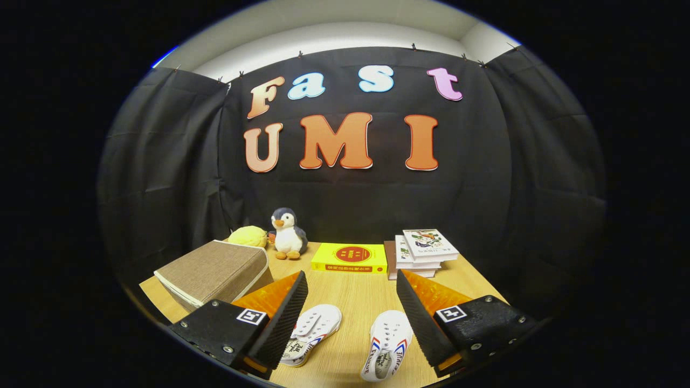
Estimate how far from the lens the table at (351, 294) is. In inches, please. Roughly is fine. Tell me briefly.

Roughly 17 inches.

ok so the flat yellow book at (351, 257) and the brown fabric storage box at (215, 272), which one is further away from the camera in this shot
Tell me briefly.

The flat yellow book, I'd say.

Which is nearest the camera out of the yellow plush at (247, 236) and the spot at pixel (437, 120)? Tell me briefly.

The yellow plush at (247, 236), by the look of it.

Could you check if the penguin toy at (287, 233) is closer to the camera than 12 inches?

No.

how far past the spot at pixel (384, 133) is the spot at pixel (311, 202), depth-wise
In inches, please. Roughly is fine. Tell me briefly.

Just about 5 inches.

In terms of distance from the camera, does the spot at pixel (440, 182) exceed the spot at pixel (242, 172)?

No.

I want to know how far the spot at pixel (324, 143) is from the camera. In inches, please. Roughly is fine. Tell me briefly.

The depth is 33 inches.

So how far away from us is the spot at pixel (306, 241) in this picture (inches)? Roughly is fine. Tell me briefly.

Looks like 28 inches.

